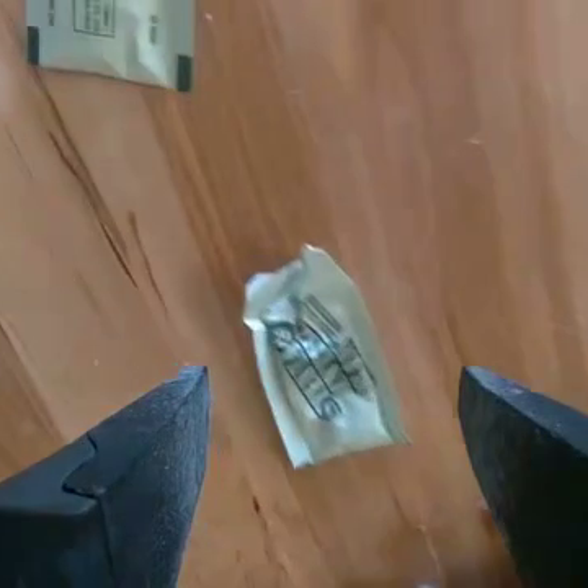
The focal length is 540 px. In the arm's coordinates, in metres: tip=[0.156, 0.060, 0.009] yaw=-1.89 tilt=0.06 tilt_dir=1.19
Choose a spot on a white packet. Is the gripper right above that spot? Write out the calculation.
White packet: at (306, 316)
Spot straight below the gripper: (338, 335)
Error right in the image ≈ -0.008 m
Error up in the image ≈ 0.006 m
Image right, in the arm's axes = (cos(yaw), sin(yaw)) = (cos(-1.89), sin(-1.89)) = (-0.314, -0.949)
Image up, in the arm's axes = (-sin(yaw), cos(yaw)) = (0.949, -0.314)
Move = error right × image right + error up × image up = -0.008 × (-0.314, -0.949) + 0.006 × (0.949, -0.314) = (0.008, 0.006) m
Target = tip + move = (0.156, 0.060) + (0.008, 0.006) = (0.164, 0.066) m
Length of the move = √(0.008² + 0.006²) = 0.010 m
Lined up (within 0.02 m)? 0.010 < 0.02, so yes
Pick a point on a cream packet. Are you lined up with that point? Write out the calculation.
Cream packet: at (124, 40)
Spot straight below the gripper: (338, 335)
Error right in the image ≈ -0.046 m
Error up in the image ≈ 0.067 m
Image right, in the arm's axes = (cos(yaw), sin(yaw)) = (cos(-1.89), sin(-1.89)) = (-0.314, -0.949)
Image up, in the arm's axes = (-sin(yaw), cos(yaw)) = (0.949, -0.314)
Move = error right × image right + error up × image up = -0.046 × (-0.314, -0.949) + 0.067 × (0.949, -0.314) = (0.078, 0.023) m
Target = tip + move = (0.156, 0.060) + (0.078, 0.023) = (0.234, 0.083) m
Length of the move = √(0.078² + 0.023²) = 0.081 m
Lined up (within 0.02 m)? 0.081 ≥ 0.02, so no
